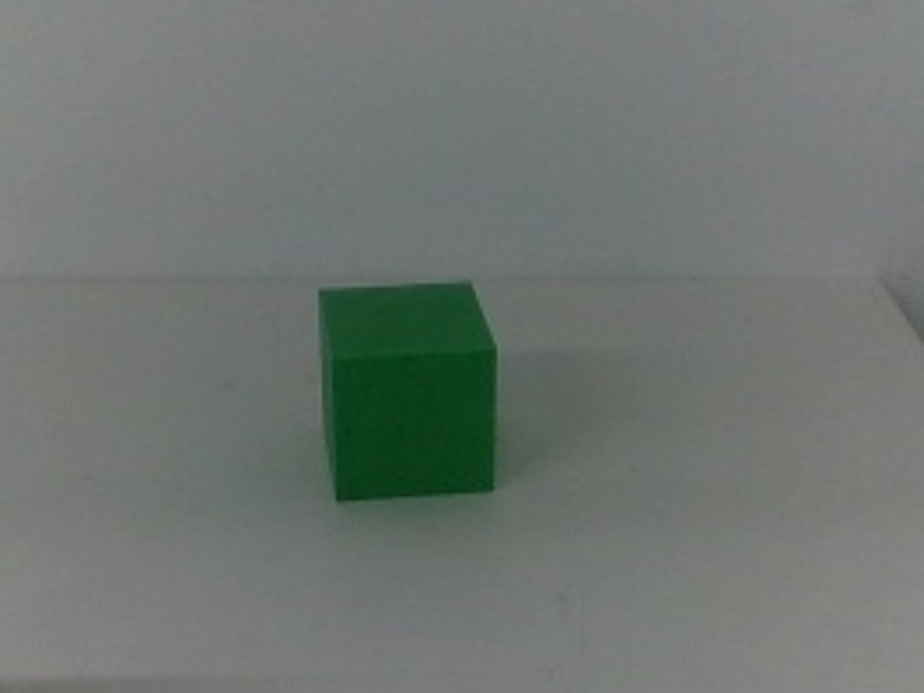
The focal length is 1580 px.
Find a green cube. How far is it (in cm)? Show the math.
Pixel: (411, 351)
Edge pixels: (406, 289), (413, 495)
Size in pixels = sqrt((413 - 406)^2 + (495 - 289)^2) = 206 px
Real size: about 6.5 cm
Distance from the camera = focal length * real size / size in pixels = 1580 * 6.5 / 206 = 49.9 cm
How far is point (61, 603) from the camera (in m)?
0.430
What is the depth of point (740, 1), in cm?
58.9
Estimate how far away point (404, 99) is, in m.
0.604
